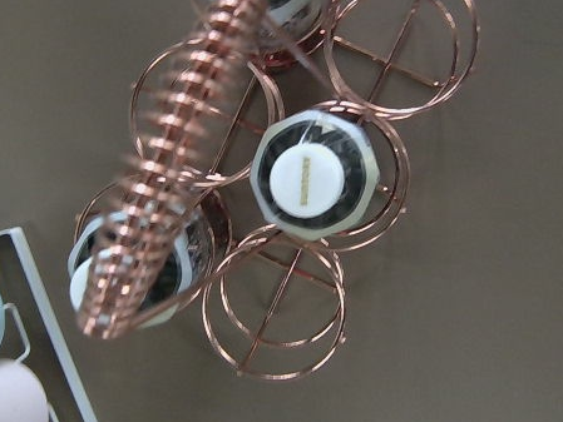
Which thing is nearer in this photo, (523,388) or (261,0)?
(261,0)

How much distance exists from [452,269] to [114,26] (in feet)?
1.124

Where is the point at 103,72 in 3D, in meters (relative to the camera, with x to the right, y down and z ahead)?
(-0.152, -0.119, 0.494)

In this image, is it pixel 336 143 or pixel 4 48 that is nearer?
pixel 336 143

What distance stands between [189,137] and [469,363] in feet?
1.019

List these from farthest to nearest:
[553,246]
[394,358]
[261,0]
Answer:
[394,358], [553,246], [261,0]

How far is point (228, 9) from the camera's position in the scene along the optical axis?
29.4cm

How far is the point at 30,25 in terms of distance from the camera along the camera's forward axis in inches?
19.72

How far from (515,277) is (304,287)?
0.554 feet

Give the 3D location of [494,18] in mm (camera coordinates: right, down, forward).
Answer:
(160, -145, 428)

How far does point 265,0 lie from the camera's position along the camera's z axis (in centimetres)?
30.9

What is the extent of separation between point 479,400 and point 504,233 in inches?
5.48

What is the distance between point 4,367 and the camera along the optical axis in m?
0.376

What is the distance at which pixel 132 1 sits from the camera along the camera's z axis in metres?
0.480

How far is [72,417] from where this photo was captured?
0.556 m

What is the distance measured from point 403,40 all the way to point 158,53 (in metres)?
0.200

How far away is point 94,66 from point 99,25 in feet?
0.114

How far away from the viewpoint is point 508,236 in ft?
1.484

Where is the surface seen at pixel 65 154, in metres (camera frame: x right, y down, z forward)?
(-0.187, -0.049, 0.509)

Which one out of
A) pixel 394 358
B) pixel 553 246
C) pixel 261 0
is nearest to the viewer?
pixel 261 0

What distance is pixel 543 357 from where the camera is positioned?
0.462 metres

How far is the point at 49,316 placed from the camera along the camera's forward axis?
533 millimetres

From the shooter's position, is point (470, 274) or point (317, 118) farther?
point (470, 274)
